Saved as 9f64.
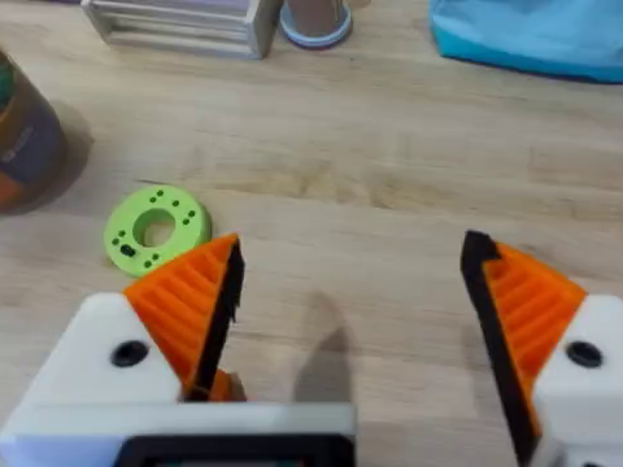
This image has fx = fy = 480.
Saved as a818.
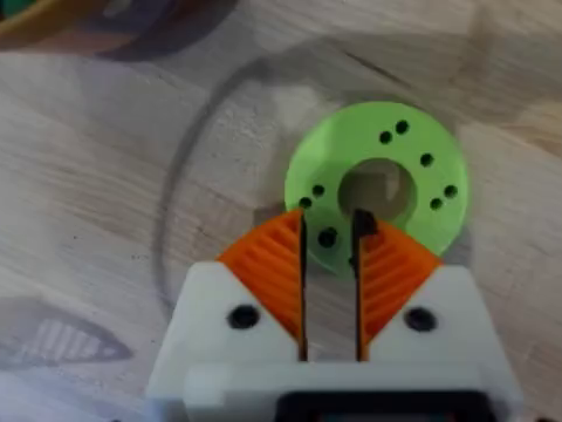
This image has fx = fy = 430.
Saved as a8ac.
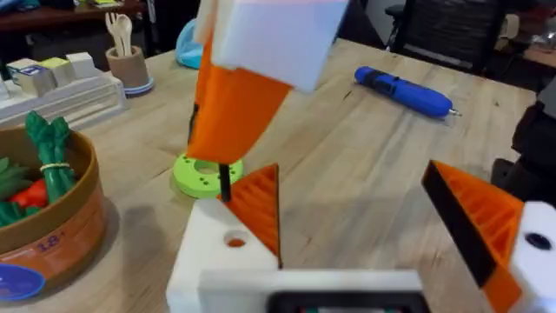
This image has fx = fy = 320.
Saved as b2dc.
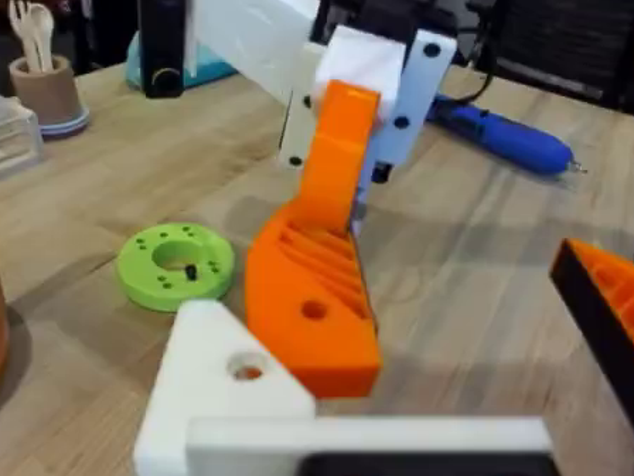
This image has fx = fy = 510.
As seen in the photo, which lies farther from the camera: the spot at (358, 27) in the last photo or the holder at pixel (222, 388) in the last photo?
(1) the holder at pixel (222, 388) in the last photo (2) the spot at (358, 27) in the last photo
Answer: (2) the spot at (358, 27) in the last photo
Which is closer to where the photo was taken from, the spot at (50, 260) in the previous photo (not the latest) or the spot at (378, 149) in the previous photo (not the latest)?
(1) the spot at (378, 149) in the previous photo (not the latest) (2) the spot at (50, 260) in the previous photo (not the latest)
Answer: (2) the spot at (50, 260) in the previous photo (not the latest)
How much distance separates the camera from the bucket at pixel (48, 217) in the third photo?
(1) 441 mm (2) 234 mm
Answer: (2) 234 mm
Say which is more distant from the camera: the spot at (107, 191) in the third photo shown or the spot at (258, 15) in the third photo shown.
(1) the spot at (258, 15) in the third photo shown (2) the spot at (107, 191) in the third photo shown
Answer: (2) the spot at (107, 191) in the third photo shown
